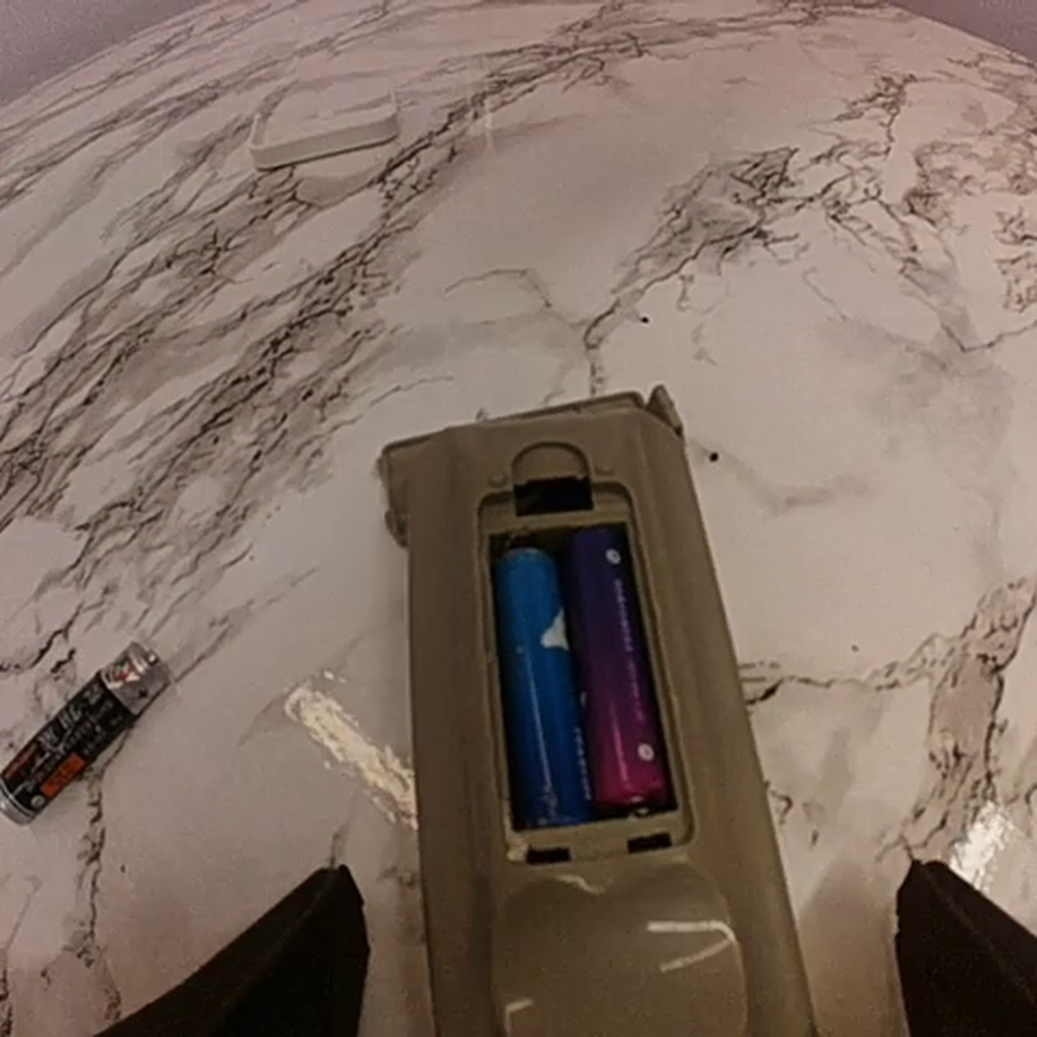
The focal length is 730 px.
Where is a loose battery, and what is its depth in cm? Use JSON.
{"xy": [78, 733], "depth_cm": 10.0}
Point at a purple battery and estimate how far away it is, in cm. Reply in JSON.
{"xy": [623, 675], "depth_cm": 9.7}
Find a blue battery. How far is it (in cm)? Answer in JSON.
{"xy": [541, 688], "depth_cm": 9.7}
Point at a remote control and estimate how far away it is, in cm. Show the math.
Pixel: (448, 714)
Opposite edges: (414, 777), (746, 707)
Size in pixels = √((746 − 414)² + (777 − 707)²) = 339 px
Physical size ≈ 4.6 cm
Distance = focal length × physical size ÷ size in pixels = 730 × 4.6 ÷ 339 = 9.9 cm
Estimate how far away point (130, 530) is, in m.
0.13
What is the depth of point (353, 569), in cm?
13.1
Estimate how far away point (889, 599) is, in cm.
13.2
